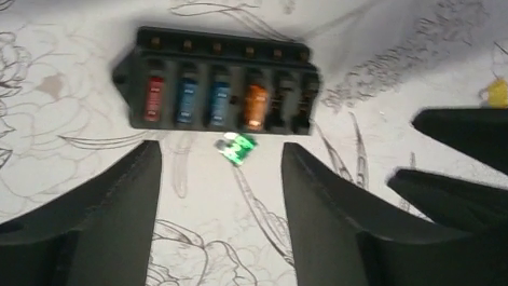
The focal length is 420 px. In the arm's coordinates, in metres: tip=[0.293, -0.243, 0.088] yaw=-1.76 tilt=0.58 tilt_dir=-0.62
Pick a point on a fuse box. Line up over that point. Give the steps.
Fuse box: pixel (221, 89)
Where the gripper would land: (178, 92)
Offset right in the image ≈ 0.022 m
Offset up in the image ≈ 0.001 m
Image right, in the arm's axes = (cos(yaw), sin(yaw)) = (cos(-1.76), sin(-1.76)) = (-0.188, -0.982)
Image up, in the arm's axes = (-sin(yaw), cos(yaw)) = (0.982, -0.188)
Move = offset right × image right + offset up × image up = 0.022 × (-0.188, -0.982) + 0.001 × (0.982, -0.188) = (-0.003, -0.022) m
New position = tip + move = (0.293, -0.243) + (-0.003, -0.022) = (0.290, -0.265) m
Distance to move = √((-0.003)² + (-0.022)²) = 0.022 m
Lined up before moving (within 0.02 m)? 0.022 ≥ 0.02, so no
